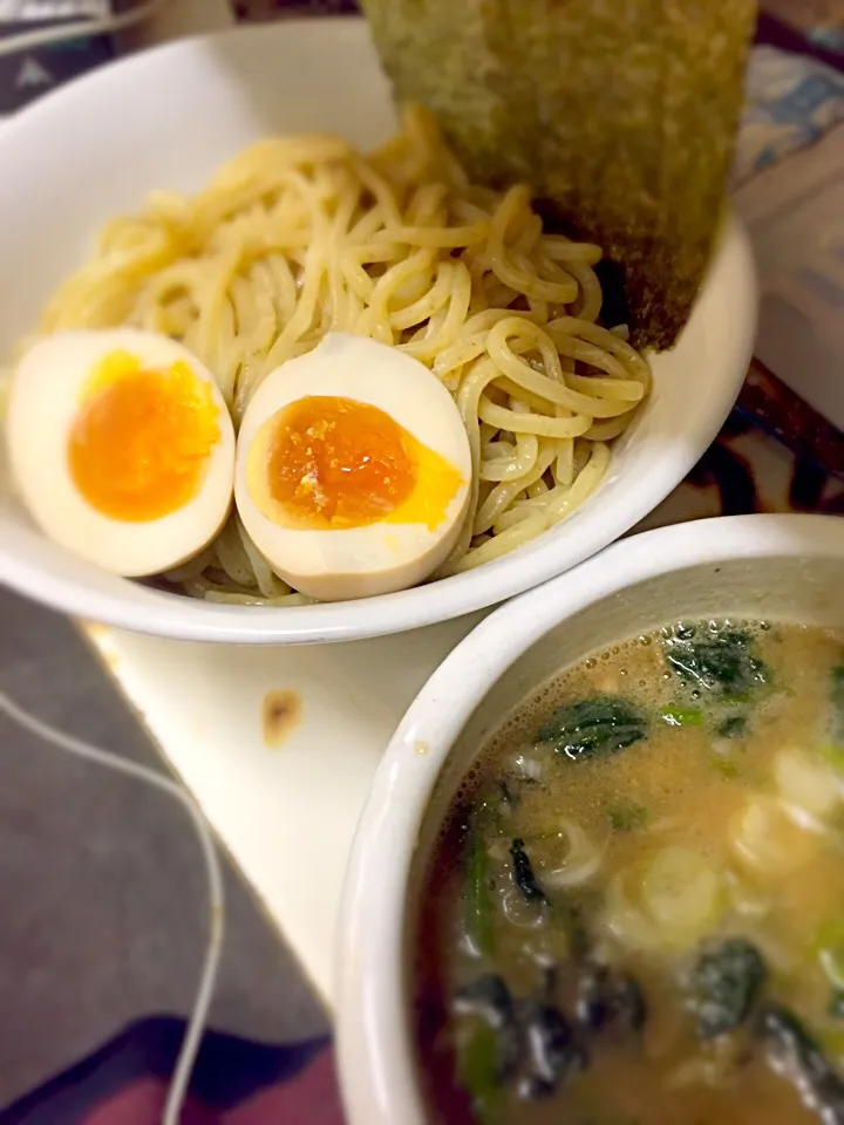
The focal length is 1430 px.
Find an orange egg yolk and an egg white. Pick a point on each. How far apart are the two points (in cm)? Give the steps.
Orange egg yolk: pixel (346, 468), depth ≈ 28.6 cm
Egg white: pixel (380, 539), depth ≈ 28.0 cm
Offset in the image plane ≈ 1.6 cm
Depth offset = 28.6 - 28.0 = 0.6 cm
Total distance = sqrt(offset in the image plane^2 + depth offset^2) = sqrt(1.6^2 + 0.6^2) = 1.7 cm
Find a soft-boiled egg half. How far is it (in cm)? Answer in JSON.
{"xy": [352, 469], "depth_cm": 28.6}
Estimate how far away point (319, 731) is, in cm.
28.0
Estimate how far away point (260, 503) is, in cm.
28.9
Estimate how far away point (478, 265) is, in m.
0.326
